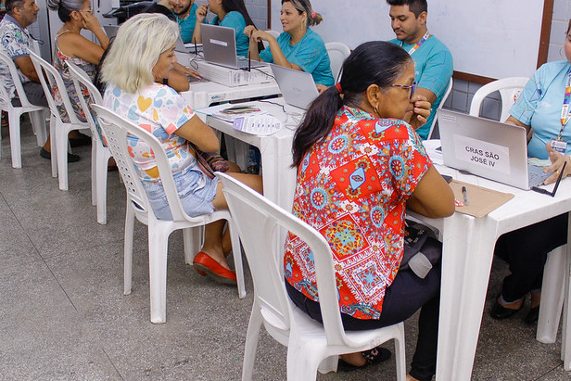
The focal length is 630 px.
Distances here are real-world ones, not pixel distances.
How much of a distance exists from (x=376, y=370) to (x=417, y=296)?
575mm

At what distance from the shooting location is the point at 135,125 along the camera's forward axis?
2.23m

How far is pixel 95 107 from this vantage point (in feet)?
8.05

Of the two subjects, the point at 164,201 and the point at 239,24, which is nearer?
the point at 164,201

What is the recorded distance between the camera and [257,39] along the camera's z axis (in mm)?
4266

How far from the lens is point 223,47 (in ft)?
11.3

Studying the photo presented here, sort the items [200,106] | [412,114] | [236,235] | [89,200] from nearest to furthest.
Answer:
[412,114], [236,235], [200,106], [89,200]

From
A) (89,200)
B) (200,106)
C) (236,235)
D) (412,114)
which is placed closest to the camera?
(412,114)

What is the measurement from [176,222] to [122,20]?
3327mm

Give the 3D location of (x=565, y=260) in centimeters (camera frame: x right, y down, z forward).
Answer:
(100, 25, 223)

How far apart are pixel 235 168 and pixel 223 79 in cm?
67

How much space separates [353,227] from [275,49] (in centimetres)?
225

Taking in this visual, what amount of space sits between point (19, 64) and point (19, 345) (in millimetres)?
2647

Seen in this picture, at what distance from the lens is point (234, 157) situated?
3.84m

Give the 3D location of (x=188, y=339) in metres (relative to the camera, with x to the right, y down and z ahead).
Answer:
(-0.36, 0.56, 2.40)

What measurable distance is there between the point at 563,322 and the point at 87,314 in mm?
1814

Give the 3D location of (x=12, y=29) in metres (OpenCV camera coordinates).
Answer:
(-1.89, -1.12, 4.42)

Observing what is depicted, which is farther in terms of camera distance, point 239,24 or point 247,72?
point 239,24

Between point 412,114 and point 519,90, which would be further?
point 519,90

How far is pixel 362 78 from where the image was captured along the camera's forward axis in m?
1.67

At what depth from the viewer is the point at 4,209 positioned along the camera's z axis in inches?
145

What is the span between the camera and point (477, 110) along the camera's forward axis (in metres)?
2.72

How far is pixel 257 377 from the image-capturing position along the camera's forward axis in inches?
85.0
